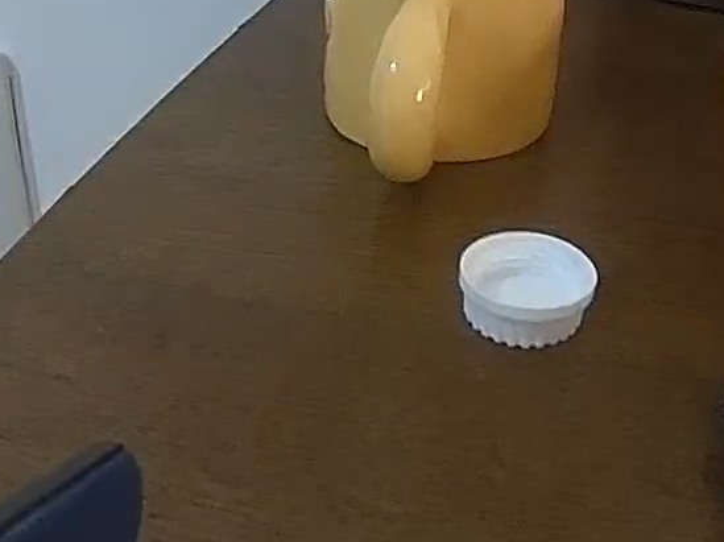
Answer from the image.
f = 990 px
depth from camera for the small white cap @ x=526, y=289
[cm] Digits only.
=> 29.2
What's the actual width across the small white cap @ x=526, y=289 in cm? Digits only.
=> 4.1
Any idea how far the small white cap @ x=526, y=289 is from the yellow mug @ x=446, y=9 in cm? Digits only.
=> 11.1
